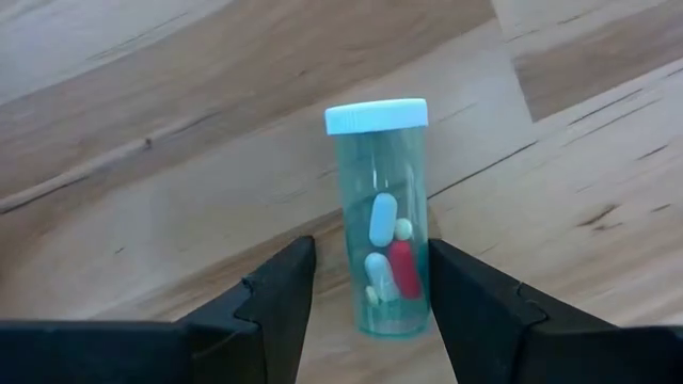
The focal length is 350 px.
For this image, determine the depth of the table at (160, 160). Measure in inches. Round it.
5 inches

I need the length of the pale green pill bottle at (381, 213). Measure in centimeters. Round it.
7 centimeters

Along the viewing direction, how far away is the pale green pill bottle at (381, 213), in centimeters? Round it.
10 centimeters

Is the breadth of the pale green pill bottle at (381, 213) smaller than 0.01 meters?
no

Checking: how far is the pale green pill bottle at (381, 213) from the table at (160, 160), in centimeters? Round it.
8 centimeters

